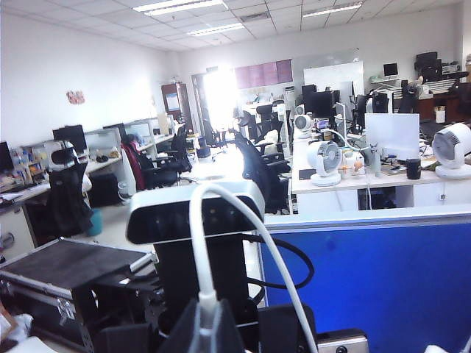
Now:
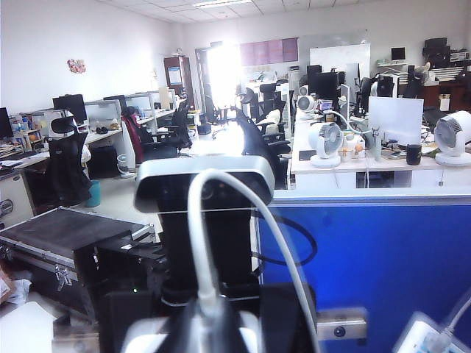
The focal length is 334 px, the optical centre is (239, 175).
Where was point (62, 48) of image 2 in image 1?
[61, 80]
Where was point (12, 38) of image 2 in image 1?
[11, 73]
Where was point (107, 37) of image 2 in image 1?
[105, 68]
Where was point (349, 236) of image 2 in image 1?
[352, 260]
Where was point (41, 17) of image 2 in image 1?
[40, 52]
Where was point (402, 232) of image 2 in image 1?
[405, 254]
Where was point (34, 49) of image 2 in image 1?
[34, 83]
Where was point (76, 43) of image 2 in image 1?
[74, 75]
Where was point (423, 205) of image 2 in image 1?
[424, 225]
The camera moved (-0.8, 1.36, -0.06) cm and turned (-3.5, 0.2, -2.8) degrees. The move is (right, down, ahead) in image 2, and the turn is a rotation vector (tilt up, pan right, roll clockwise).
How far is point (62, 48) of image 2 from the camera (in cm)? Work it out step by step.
Match in image 1: (61, 80)
Lens distortion: small
Corrected for the turn = (61, 80) rotated by (3.5, -0.2, 2.8) degrees = (61, 48)
Parallax in x = 61 − 62 = -1 px, too small to triangulate
Depth ≈ 414.6 cm
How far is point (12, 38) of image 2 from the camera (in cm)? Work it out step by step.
Match in image 1: (11, 73)
Lens distortion: small
Corrected for the turn = (11, 73) rotated by (3.5, -0.2, 2.8) degrees = (10, 39)
Parallax in x = 10 − 12 = -2 px, too small to triangulate
Depth ≈ 354.7 cm
